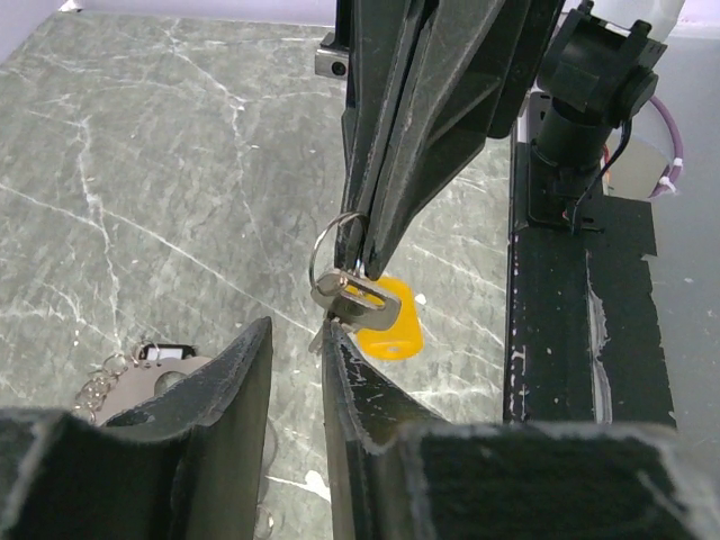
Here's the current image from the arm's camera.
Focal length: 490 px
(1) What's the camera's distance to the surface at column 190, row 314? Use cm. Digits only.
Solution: 42.1
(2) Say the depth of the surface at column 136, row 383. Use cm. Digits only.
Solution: 38.2
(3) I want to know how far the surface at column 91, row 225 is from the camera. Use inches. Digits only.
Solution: 18.8
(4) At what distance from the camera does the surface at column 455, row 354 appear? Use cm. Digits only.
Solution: 40.3
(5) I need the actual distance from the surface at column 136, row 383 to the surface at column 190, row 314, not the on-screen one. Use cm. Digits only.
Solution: 7.3
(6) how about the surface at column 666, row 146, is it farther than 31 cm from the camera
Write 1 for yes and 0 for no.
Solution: 1
